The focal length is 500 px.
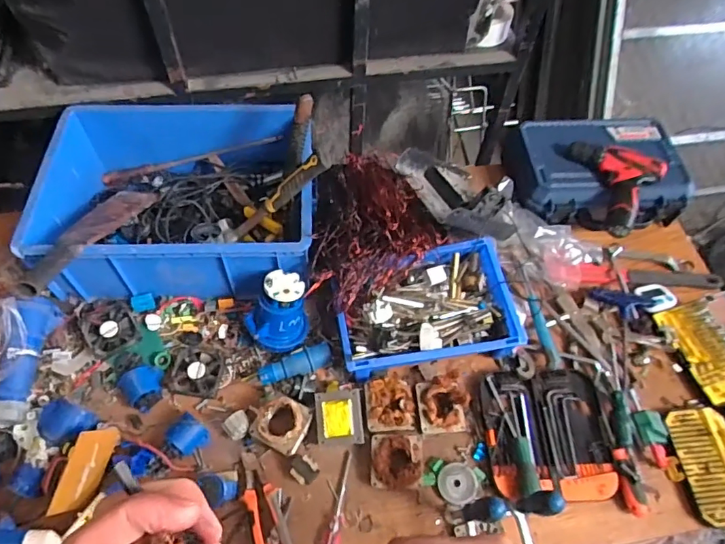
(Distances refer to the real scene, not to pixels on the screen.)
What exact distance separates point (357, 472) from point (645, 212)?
2.745 ft

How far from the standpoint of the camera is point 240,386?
2.883ft

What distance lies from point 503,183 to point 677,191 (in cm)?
38.6

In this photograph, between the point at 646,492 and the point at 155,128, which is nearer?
the point at 646,492

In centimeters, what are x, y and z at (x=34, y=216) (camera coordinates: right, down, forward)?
(-56.3, -9.4, 84.4)

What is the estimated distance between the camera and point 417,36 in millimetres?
1080

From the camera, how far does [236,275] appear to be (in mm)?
895

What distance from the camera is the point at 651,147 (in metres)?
1.118

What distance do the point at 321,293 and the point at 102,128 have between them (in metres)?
0.580

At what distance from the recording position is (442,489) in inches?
31.65

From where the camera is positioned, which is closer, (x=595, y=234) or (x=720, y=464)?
(x=720, y=464)

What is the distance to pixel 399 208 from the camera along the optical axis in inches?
33.78

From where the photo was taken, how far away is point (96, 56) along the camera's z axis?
971 millimetres

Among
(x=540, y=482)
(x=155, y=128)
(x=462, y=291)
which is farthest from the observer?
(x=155, y=128)

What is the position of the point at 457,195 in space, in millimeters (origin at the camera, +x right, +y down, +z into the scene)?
(190, -153, 1001)

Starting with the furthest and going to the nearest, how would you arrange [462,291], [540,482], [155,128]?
[155,128], [462,291], [540,482]

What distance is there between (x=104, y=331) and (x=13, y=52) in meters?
0.651

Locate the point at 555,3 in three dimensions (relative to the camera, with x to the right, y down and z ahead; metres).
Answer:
(0.707, -0.986, 1.853)

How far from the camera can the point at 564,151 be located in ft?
3.480

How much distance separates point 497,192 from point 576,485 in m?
0.552

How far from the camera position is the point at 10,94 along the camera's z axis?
39.48 inches

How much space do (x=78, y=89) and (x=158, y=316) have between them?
0.516 meters

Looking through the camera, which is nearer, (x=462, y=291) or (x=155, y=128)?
(x=462, y=291)
